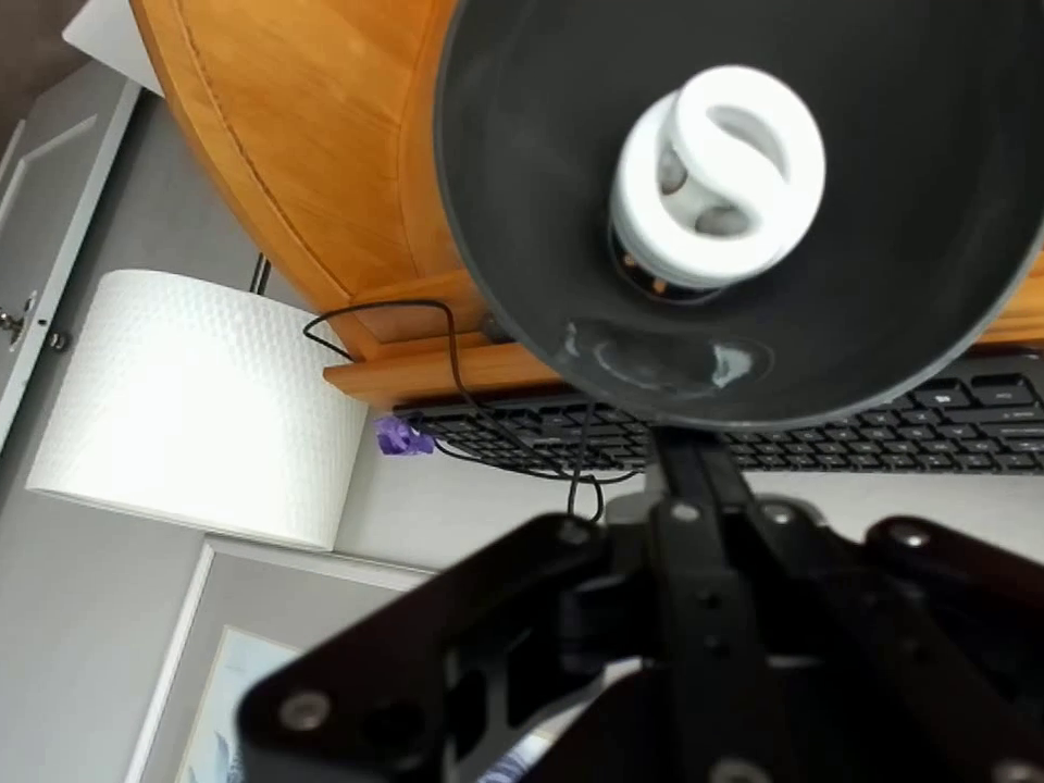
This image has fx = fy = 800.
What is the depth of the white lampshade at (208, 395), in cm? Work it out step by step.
Actual span ~ 23.4 cm
Edges: (178, 522), (235, 289)
Apparent span = sqrt((235 - 178)**2 + (522 - 289)**2) = 240 px
Distance = focal length * actual span / apparent span = 800 * 23.4 / 240 = 78.0 cm
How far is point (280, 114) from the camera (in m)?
0.58
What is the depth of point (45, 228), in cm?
222.9
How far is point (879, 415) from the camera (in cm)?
38.7
